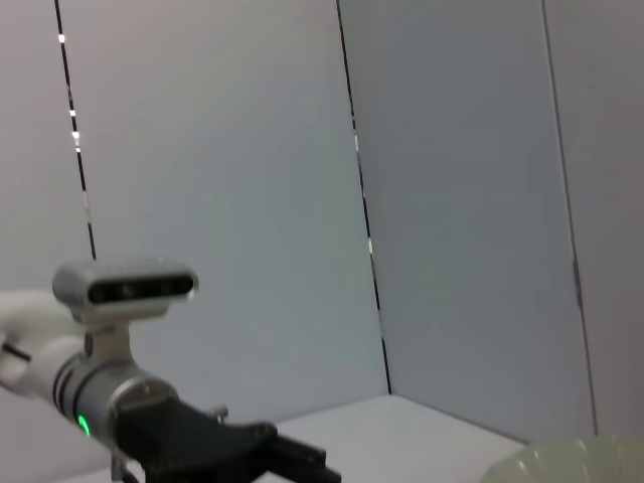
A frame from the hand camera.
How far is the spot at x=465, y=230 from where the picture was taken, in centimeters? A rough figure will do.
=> approximately 74 cm
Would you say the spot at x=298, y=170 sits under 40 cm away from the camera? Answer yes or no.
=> no
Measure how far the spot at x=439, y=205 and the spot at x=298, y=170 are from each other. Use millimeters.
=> approximately 243 mm
